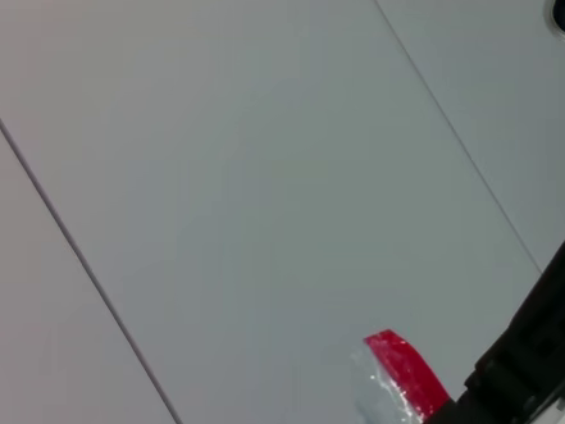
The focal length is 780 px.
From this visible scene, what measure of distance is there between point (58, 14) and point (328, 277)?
0.237m

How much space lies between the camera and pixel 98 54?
19.28 inches

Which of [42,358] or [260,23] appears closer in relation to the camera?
[42,358]

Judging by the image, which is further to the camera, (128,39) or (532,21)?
(532,21)

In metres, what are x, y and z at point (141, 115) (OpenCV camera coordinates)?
(-0.087, -0.060, 0.491)

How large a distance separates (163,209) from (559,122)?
43.4 cm

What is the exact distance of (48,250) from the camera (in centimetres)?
43.0

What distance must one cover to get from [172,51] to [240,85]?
0.051 metres

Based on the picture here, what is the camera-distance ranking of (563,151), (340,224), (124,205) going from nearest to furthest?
(124,205), (340,224), (563,151)

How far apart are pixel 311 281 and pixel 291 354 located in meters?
0.053

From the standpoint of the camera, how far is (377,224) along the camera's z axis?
568mm

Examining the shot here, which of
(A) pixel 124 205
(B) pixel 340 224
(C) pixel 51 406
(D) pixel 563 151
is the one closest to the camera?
(C) pixel 51 406

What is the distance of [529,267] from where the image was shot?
64.4 centimetres

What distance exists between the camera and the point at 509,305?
616mm

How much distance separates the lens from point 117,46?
49.8cm

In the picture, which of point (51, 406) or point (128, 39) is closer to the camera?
point (51, 406)

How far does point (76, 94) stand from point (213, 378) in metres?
0.186

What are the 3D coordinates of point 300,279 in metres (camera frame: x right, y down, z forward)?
(0.012, 0.045, 0.513)

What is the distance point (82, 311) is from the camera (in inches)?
16.88

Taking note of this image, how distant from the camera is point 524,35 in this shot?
0.756 metres

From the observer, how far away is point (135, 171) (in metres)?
0.475

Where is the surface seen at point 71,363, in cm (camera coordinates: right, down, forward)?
(-11.0, 7.9, 41.6)

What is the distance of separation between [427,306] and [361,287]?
0.060 meters
